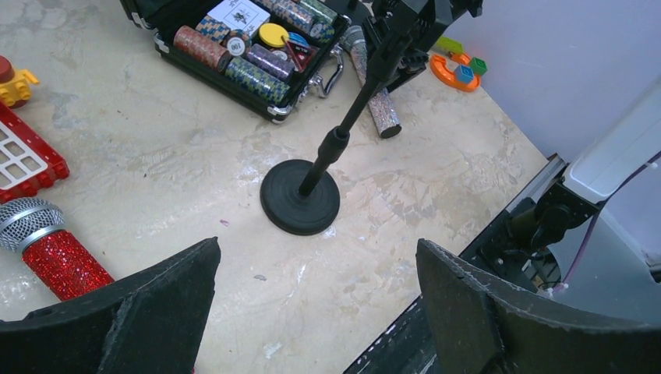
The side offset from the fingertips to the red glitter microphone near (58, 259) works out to 23.7 centimetres left.
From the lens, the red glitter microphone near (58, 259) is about 29.3 centimetres away.
